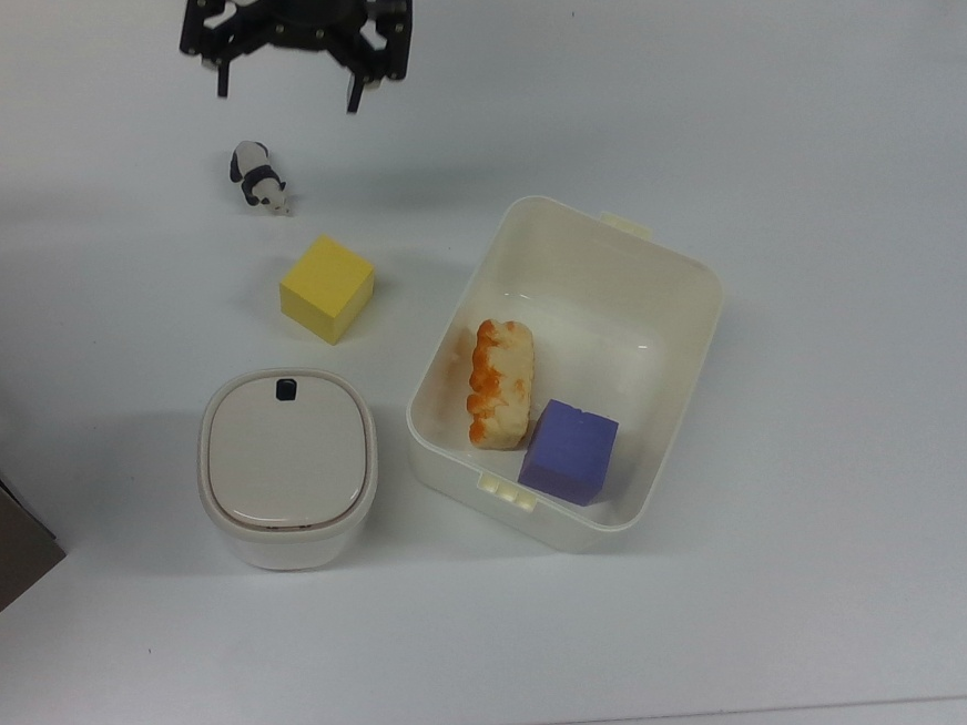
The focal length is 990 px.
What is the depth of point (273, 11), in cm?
58.9
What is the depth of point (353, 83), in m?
0.691
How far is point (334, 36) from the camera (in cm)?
63.4
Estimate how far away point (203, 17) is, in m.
0.625
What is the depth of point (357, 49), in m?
0.659
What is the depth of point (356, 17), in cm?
62.3
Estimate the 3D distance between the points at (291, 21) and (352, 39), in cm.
7.9
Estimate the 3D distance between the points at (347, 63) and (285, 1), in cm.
8.7
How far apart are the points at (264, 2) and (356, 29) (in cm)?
7.1
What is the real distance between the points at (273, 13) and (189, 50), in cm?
8.7
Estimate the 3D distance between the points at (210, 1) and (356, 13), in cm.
9.1
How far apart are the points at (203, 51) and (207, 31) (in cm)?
1.3
